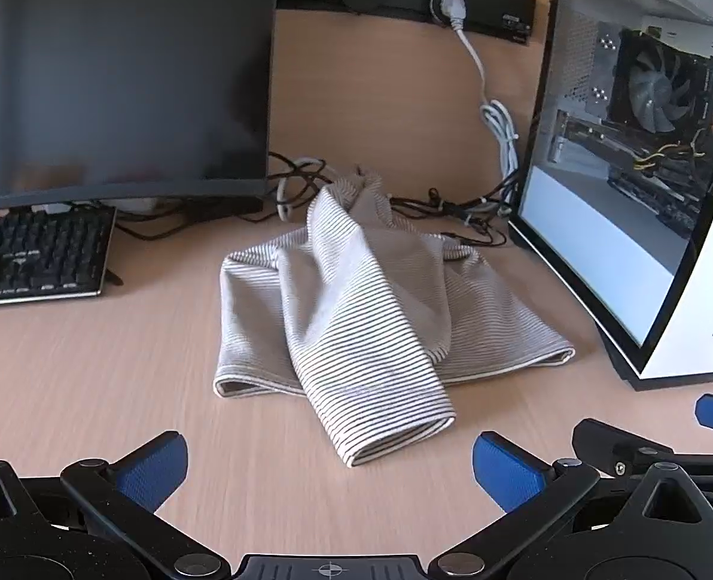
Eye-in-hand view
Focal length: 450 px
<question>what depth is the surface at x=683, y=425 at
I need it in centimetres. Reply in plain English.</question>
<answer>The range from the camera to the surface at x=683, y=425 is 37.2 centimetres.</answer>
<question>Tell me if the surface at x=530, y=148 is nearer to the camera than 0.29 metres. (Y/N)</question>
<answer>N.</answer>
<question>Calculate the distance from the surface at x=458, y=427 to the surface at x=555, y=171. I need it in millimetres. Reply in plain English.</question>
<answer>The segment joining the surface at x=458, y=427 and the surface at x=555, y=171 has a length of 415 millimetres.</answer>
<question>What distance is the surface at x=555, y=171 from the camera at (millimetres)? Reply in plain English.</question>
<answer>The range from the camera to the surface at x=555, y=171 is 581 millimetres.</answer>
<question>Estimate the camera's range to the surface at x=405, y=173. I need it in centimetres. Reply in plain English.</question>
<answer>Seen from the camera, the surface at x=405, y=173 lies at a depth of 66.6 centimetres.</answer>
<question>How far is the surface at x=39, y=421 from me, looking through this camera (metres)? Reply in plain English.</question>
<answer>The surface at x=39, y=421 has a depth from the camera of 0.299 metres.</answer>
